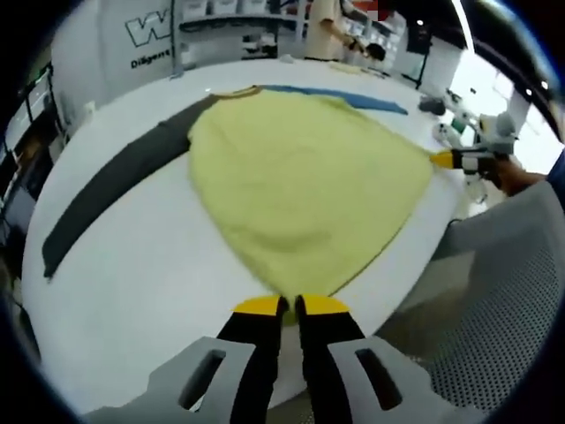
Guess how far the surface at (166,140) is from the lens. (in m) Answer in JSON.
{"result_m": 0.231}

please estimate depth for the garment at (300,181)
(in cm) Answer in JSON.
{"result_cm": 19.3}

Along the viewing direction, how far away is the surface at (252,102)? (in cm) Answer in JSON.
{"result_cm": 32.1}

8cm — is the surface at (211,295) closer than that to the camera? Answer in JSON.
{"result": false}

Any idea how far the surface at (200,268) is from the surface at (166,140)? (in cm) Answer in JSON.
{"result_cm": 21.9}

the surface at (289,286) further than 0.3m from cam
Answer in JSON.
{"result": false}

